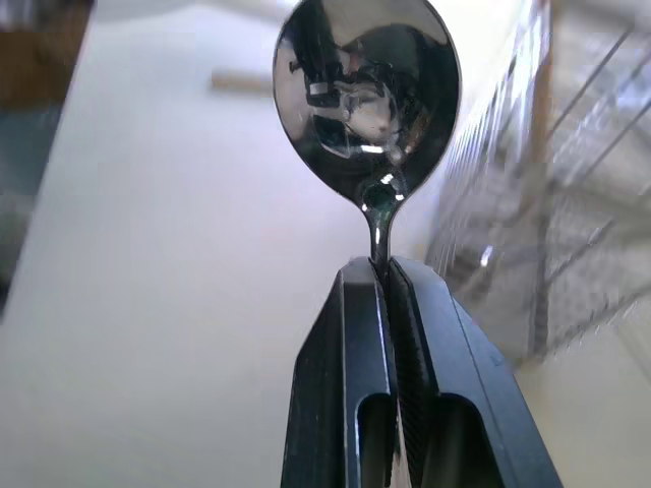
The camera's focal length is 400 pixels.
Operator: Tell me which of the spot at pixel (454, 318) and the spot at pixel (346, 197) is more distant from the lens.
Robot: The spot at pixel (346, 197) is deeper.
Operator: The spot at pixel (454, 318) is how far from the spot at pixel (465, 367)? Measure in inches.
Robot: About 0.4 inches apart.
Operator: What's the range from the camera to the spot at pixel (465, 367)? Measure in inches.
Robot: Roughly 2.4 inches from the viewpoint.
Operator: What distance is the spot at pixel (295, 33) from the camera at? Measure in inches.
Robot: About 4.1 inches from the camera.
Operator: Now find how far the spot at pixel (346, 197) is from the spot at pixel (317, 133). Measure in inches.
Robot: Just about 0.8 inches.
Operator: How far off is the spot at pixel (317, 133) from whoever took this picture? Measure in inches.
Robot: Around 4.4 inches.
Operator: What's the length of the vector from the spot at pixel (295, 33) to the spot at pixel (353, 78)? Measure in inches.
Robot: ~0.8 inches
